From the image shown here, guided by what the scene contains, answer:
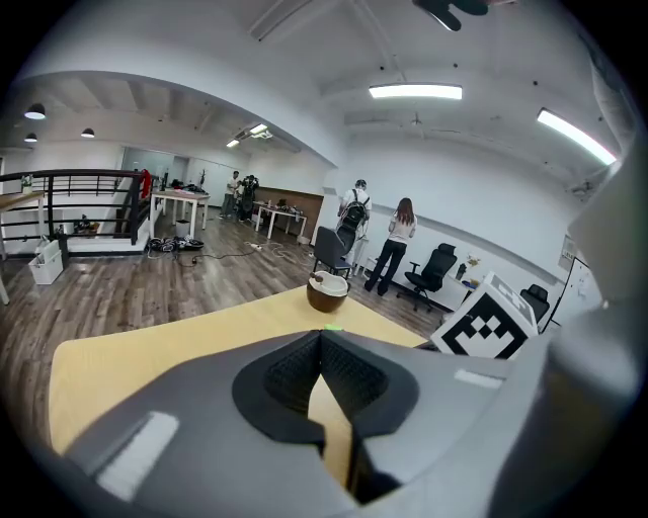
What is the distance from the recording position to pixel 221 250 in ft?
7.539

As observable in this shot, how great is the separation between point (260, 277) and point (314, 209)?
3122 mm

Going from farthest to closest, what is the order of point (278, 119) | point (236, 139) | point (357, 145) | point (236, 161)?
point (236, 161) → point (236, 139) → point (357, 145) → point (278, 119)

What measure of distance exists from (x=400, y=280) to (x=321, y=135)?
355.1 centimetres

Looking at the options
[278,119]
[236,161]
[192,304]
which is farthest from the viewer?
[236,161]

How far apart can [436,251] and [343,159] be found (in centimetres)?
304.9

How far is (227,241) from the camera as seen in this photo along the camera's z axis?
2766 mm

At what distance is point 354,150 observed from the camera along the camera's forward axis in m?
3.324

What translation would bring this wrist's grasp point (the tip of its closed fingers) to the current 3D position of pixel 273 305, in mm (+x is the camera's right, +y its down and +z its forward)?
(-196, 134, 454)

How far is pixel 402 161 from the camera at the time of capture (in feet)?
8.933

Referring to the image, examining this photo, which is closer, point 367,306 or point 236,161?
point 367,306

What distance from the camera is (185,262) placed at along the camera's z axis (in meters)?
1.587

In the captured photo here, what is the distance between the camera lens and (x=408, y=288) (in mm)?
2971

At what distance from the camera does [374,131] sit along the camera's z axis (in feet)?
9.511

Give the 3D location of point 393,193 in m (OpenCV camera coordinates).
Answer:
(1.508, -1.348, 2.942)

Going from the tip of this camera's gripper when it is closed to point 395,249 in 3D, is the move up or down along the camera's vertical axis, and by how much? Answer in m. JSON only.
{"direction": "up", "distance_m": 0.171}

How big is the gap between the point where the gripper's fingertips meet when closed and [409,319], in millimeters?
2373

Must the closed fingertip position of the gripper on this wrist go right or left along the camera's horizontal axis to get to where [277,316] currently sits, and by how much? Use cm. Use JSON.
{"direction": "left", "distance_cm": 16.7}

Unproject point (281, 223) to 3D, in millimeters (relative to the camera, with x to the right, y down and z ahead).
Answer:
(-1465, -1237, 5387)

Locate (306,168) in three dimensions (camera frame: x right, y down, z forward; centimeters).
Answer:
(-50.7, -281.8, 444.2)

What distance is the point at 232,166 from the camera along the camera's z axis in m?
5.351

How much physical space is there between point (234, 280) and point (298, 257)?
1619mm

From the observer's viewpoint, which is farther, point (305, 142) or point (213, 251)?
point (305, 142)

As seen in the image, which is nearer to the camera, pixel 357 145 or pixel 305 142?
pixel 305 142

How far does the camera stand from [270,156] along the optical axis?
5.460 m

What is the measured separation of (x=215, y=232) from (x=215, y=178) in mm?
4044

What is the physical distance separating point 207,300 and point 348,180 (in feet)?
12.133
